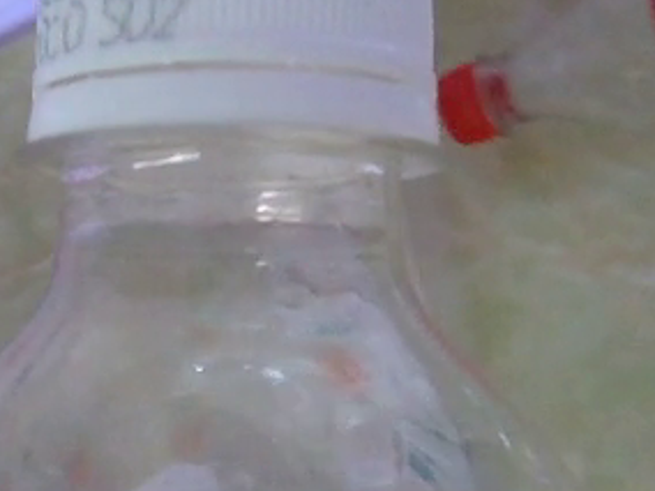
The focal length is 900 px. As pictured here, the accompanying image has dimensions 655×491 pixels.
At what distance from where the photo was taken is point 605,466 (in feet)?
0.996

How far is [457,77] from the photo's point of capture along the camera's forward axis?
13.45 inches

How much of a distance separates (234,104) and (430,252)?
305 mm

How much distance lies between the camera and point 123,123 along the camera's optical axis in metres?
0.071

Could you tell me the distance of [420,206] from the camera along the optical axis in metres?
0.382

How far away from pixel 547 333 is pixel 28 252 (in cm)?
32.3

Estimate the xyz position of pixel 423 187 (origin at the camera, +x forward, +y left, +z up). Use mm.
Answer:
(384, -38, 24)

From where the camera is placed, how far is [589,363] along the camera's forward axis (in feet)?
1.049

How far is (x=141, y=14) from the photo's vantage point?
0.233 ft

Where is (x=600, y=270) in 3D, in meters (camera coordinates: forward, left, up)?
(0.330, -0.094, -0.009)

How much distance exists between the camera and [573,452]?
0.311 meters

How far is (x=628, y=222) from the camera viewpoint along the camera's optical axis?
1.087 ft

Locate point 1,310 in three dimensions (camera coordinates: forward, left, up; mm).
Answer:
(519, 196, -39)

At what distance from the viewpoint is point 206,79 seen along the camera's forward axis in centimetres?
7.1

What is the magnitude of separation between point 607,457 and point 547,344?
45mm
